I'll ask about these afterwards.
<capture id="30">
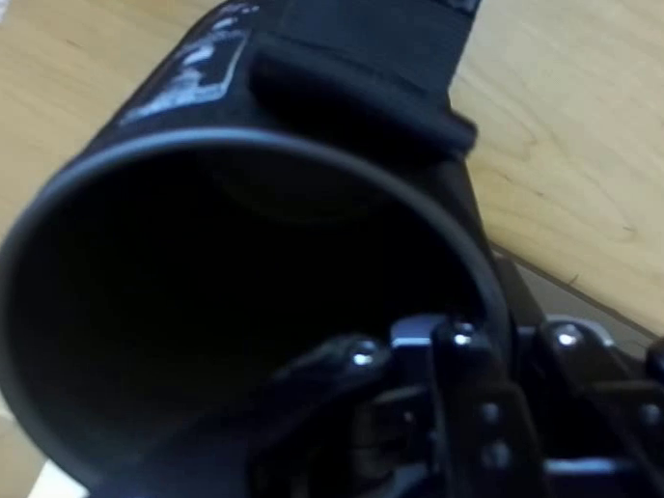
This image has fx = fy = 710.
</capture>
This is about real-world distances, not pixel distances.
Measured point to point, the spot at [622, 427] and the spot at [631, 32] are 21.9 cm apart.
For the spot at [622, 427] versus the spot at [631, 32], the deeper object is the spot at [631, 32].
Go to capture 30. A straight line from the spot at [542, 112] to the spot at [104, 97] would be 19.0 cm long.
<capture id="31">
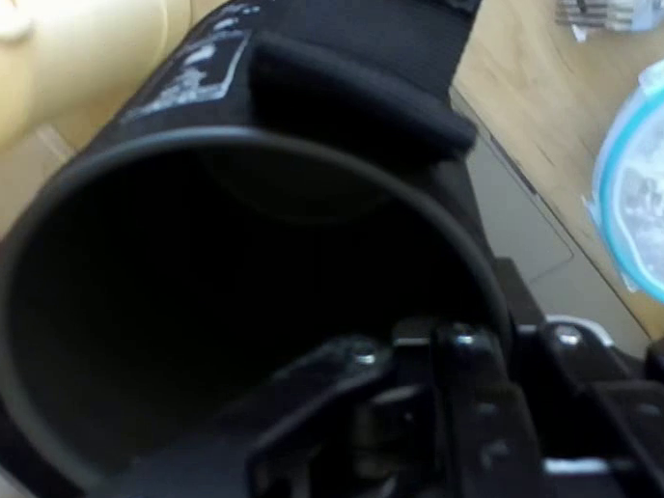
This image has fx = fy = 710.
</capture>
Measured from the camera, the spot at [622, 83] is 44.2 cm away.
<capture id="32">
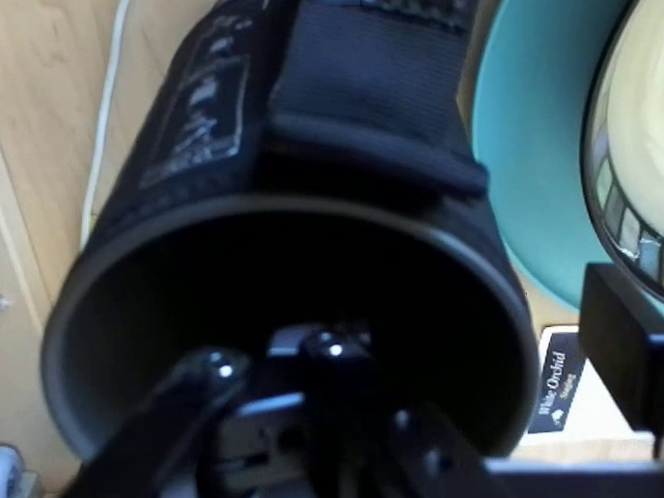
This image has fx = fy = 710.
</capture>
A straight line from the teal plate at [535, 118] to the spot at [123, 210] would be 21.3 cm long.
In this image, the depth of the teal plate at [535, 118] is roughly 29.9 cm.
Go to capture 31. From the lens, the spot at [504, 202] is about 48.6 cm away.
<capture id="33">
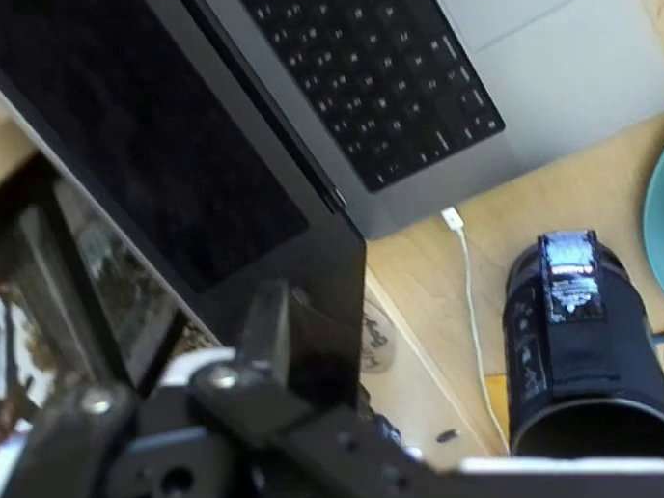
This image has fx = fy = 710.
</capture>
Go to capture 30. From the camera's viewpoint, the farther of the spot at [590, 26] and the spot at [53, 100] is the spot at [53, 100].
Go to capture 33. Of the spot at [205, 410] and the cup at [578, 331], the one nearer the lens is the spot at [205, 410].
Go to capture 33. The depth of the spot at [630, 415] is 44.4 cm.
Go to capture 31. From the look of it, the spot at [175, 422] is 18.7 cm from the camera.
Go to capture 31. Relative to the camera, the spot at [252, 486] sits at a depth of 9.4 cm.
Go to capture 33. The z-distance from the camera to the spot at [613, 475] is 9.5 cm.
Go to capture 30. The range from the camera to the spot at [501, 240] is 33.1 cm.
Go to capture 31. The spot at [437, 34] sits 13.6 cm from the camera.
